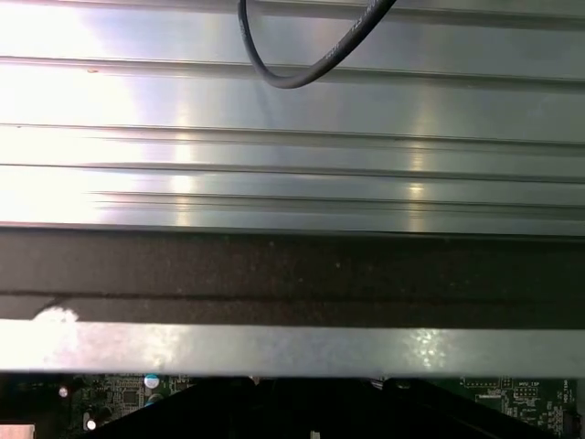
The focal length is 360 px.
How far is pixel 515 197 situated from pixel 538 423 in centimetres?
14.8

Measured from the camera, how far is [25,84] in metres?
0.219

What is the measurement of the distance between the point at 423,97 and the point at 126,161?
0.200 m

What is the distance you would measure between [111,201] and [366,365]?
242 millimetres

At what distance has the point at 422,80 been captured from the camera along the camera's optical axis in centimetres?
23.2

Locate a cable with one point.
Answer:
(293,80)

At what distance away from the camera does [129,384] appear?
19.6 cm

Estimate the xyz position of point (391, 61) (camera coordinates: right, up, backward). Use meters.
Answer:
(0.063, 0.103, -0.225)

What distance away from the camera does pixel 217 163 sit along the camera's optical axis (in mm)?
245

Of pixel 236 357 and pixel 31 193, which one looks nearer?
pixel 236 357

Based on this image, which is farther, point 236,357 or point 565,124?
point 565,124

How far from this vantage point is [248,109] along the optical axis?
0.765 ft

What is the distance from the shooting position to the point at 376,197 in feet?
0.846

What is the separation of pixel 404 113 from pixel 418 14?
0.193 feet

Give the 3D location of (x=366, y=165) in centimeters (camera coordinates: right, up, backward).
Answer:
(5.2, 4.3, -25.2)

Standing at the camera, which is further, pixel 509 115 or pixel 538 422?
pixel 509 115

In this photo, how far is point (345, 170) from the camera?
0.252 meters

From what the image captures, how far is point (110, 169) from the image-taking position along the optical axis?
0.796 ft
